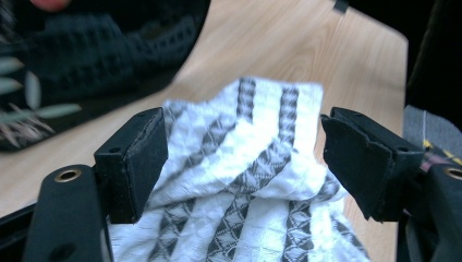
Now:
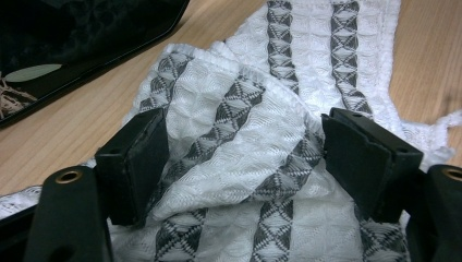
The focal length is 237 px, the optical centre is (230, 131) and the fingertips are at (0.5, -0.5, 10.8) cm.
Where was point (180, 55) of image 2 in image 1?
[177, 106]
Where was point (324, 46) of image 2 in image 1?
[275, 115]
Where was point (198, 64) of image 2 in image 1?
[191, 112]
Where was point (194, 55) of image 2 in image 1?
[187, 106]
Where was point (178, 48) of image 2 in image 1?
[174, 102]
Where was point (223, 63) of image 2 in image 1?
[209, 111]
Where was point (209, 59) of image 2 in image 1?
[198, 109]
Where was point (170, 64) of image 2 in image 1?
[170, 114]
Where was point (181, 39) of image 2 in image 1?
[174, 95]
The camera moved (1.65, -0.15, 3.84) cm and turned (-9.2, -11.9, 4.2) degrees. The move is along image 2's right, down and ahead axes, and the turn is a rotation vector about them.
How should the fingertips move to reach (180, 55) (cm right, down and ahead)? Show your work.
Same point in image 1: (177, 106)
Lens distortion: small
Corrected for the turn = (177, 106) rotated by (9.2, 11.9, -4.2) degrees = (223, 70)
Disparity in x = 223 - 180 = 43 px
Pixels from centre = 223 - 230 = -7 px
Depth = (focal length * move right - pixels from centre * move ahead) / disparity = (237 * 1.65 - (-7) * 3.84) / 43 = (391.05 - (-26.88)) / 43 = 417.93 / 43 = 9.7 cm
Right of the camera = (x - centre x) * depth / focal length = (180 - 230) * 9.7 / 237 = -2.0 cm
Down from the camera = (y - centre y) * depth / focal length = (55 - 131) * 9.7 / 237 = -3.1 cm
Offset = (right, down, depth) - fingertips = (-2.0, -3.1, 9.7) - (0.5, -0.5, 10.8) = (-2.5, -2.6, -1.1) cm
Would the fingertips close on that exact spot? no
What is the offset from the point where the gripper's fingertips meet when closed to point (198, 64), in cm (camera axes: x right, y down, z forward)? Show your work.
Same point in image 1: (191, 112)
Lens distortion: small
Corrected for the turn = (191, 112) rotated by (9.2, 11.9, -4.2) degrees = (238, 74)
Disparity in x = 238 - 198 = 40 px
Pixels from centre = 238 - 230 = 8 px
Depth = (focal length * move right - pixels from centre * move ahead) / disparity = (237 * 1.65 - 8 * 3.84) / 40 = (391.05 - 30.72) / 40 = 360.33 / 40 = 9.0 cm
Right of the camera = (x - centre x) * depth / focal length = (198 - 230) * 9.0 / 237 = -1.2 cm
Down from the camera = (y - centre y) * depth / focal length = (64 - 131) * 9.0 / 237 = -2.5 cm
Offset = (right, down, depth) - fingertips = (-1.2, -2.5, 9.0) - (0.5, -0.5, 10.8) = (-1.7, -2.0, -1.8) cm
Would the fingertips close on that exact spot? no
